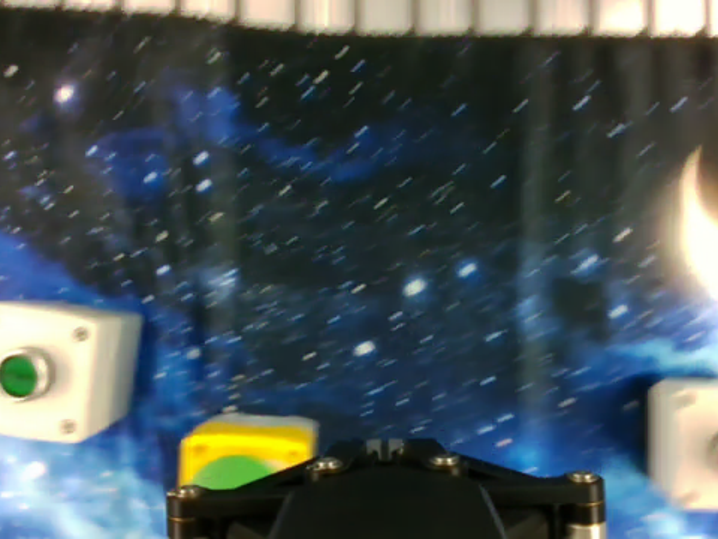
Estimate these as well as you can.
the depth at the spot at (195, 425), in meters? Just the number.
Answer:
0.420
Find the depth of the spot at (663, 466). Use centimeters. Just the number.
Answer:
38.5
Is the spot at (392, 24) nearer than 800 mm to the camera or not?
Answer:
Yes
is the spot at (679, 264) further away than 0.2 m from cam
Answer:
Yes
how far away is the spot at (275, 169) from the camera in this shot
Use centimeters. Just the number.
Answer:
42.3
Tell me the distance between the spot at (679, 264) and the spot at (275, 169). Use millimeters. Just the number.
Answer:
259
